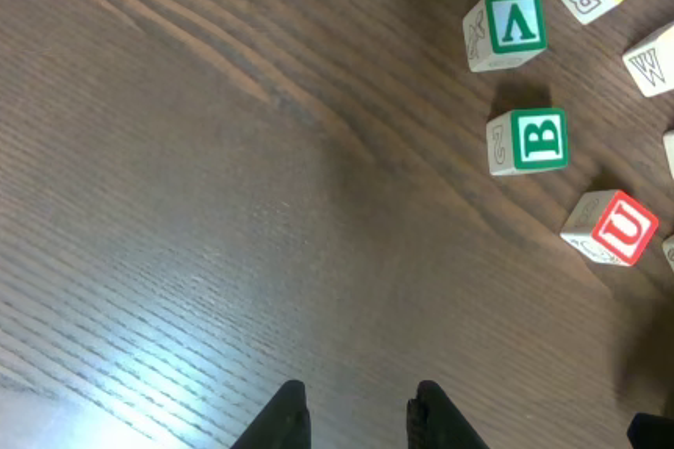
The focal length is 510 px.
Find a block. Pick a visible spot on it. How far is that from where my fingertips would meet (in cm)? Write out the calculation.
Where the fingertips would meet: at (350, 410), depth: about 9.5 cm
Block: at (610, 227), depth: about 26.2 cm
Forward = object depth - fingertip depth = 26.2 - 9.5 = 16.7 cm
Right of the fingertips: about 13.3 cm
Down from the fingertips: about -3.5 cm
Distance = sqrt(forward^2 + right^2 + down^2) = sqrt(16.7^2 + 13.3^2 + (-3.5)^2) = 21.6 cm
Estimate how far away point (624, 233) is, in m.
0.263
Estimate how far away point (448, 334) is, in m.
0.282
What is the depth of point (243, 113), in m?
0.263
